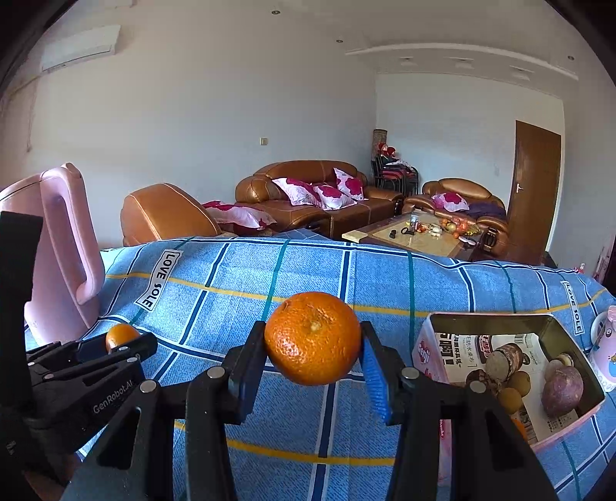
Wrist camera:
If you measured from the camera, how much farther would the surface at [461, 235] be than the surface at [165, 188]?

2.0 feet.

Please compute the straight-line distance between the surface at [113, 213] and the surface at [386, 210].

9.8 feet.

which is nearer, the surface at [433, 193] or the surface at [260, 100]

The surface at [260, 100].

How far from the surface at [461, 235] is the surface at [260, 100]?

7.9 feet.

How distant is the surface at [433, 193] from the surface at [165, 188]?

11.4 feet.

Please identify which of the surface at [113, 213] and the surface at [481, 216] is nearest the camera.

The surface at [113, 213].

